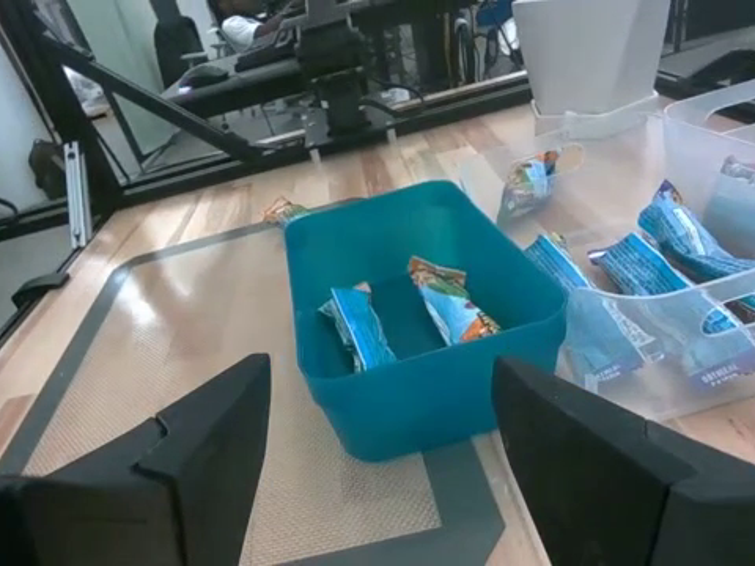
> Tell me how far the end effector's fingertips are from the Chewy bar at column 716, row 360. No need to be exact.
It measures 20 centimeters.
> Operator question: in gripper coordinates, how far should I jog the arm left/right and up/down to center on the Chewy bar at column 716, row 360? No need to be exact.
The gripper should go 16 centimeters right and 5 centimeters down.
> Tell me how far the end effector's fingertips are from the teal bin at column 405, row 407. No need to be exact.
It measures 13 centimeters.
